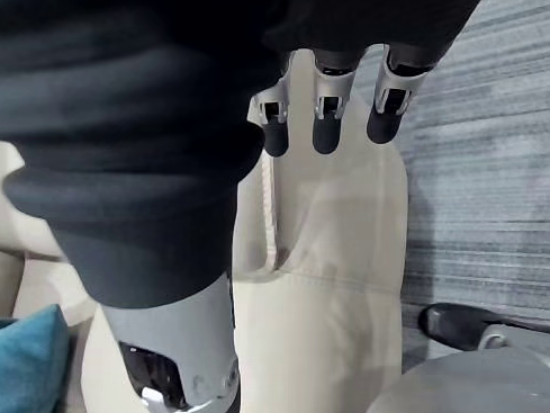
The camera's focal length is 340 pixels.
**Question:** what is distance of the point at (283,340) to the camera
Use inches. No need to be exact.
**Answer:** 12

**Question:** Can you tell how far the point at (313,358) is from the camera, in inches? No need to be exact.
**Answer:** 13

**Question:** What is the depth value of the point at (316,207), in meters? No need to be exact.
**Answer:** 0.35

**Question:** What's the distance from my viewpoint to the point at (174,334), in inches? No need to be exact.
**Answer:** 3

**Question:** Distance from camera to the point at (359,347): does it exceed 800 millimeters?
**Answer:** no

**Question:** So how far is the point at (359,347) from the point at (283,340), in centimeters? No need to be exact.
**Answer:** 12

